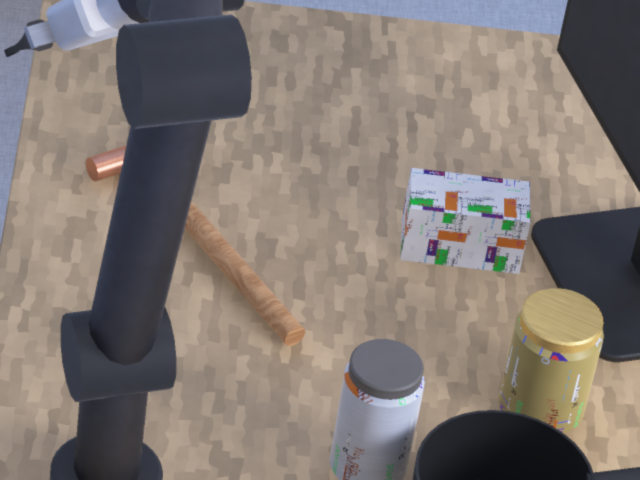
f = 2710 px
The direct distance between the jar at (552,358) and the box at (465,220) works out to 0.26 m.
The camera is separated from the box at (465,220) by 2.83 m.
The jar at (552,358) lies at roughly 2.63 m from the camera.
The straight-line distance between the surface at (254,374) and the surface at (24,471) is 0.27 m.
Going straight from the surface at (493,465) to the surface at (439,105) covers 0.58 m.
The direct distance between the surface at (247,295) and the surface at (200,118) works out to 0.69 m.
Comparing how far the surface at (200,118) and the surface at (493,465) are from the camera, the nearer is the surface at (200,118).
